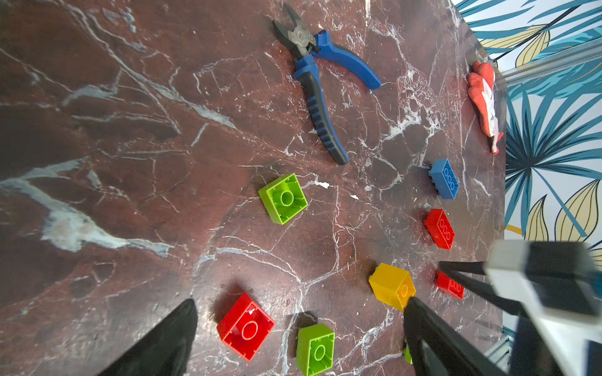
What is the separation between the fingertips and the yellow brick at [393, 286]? Roughly 196 mm
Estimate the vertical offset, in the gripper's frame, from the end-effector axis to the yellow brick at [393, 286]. Down by 121 mm
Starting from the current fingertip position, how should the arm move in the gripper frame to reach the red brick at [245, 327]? Left by 44 mm, then down by 84 mm, then forward by 42 mm
